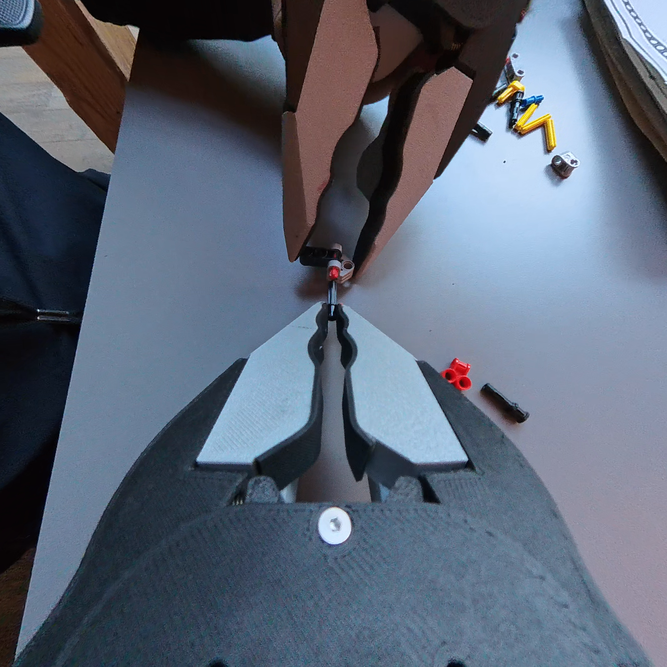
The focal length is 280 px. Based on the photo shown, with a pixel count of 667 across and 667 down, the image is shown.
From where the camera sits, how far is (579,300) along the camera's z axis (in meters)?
0.164

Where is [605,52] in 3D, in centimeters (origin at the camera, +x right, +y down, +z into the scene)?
(20.2, -20.9, 20.8)

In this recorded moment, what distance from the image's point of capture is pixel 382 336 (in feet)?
0.355

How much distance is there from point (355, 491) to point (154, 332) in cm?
14.5

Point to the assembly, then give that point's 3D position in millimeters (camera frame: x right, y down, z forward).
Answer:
(330, 261), at (-2, -39, 151)

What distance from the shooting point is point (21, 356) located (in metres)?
0.170

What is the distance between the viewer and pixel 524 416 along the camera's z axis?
143 mm

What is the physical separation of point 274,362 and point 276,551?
5.6cm

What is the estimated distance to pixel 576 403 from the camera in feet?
0.491

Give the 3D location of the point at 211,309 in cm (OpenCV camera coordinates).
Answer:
(-7.4, -1.5, 16.9)

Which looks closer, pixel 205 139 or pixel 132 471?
pixel 132 471

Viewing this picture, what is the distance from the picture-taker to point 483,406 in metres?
0.151

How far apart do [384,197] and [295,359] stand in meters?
0.099

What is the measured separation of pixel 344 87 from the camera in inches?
4.33

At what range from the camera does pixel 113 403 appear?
156 millimetres

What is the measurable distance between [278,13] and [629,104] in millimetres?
238

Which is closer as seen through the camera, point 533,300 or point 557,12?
point 533,300

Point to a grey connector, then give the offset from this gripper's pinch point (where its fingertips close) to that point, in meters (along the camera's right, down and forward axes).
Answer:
(565,164), offset (0.150, -0.095, 0.028)

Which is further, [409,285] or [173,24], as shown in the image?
[173,24]

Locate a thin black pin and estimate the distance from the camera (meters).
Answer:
[332, 292], 0.152 meters
